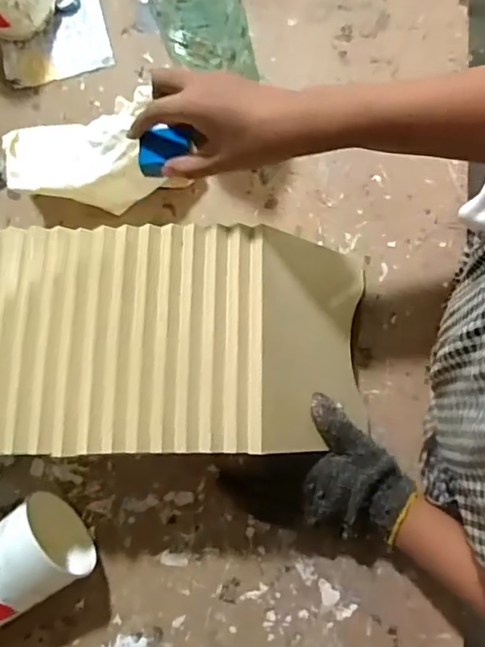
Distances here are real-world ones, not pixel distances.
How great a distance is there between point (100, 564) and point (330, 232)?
0.402m

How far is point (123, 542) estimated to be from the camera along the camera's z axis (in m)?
0.546

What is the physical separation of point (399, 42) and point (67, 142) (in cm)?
38.6

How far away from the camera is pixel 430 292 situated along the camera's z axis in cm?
54.7

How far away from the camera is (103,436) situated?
0.458m

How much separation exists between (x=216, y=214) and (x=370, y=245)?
6.74 inches

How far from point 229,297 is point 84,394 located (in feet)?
0.471

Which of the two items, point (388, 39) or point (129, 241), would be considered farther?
point (388, 39)

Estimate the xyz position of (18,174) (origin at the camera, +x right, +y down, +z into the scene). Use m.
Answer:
(-0.219, -0.149, 0.585)

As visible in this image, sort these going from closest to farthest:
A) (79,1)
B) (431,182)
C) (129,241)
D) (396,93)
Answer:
(396,93) < (129,241) < (431,182) < (79,1)

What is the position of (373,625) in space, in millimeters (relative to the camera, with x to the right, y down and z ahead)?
(125, 281, 495)

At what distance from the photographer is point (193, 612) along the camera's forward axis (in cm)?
52.1

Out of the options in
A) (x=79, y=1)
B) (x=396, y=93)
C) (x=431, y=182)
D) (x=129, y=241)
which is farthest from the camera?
(x=79, y=1)

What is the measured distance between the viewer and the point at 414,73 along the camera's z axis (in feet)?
1.979

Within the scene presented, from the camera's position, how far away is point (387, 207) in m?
0.574

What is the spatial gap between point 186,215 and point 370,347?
0.811ft

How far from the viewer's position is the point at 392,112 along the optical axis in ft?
1.278

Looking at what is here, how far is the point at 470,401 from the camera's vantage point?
0.336 m

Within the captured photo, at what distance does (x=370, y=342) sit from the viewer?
544mm

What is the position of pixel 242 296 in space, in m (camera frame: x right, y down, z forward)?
(0.003, -0.023, 0.472)

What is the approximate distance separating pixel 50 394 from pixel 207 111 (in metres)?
0.261

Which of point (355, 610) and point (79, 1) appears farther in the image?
point (79, 1)

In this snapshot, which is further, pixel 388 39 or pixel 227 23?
pixel 388 39
